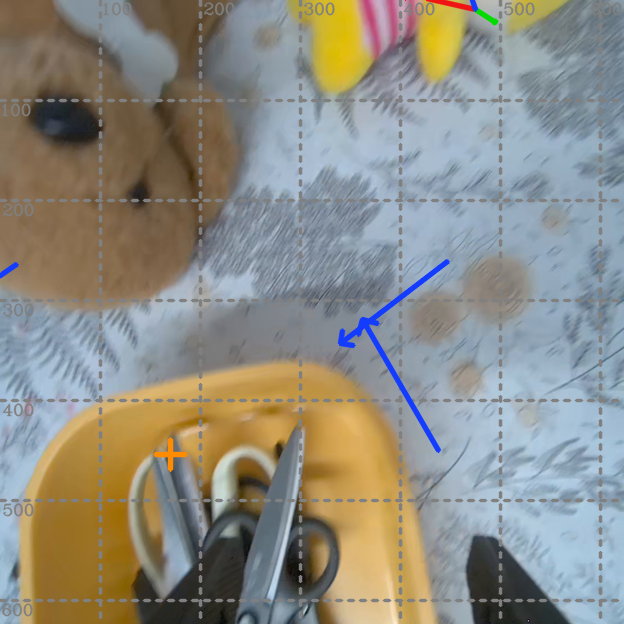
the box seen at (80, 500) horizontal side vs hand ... left
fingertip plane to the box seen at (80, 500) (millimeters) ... 66
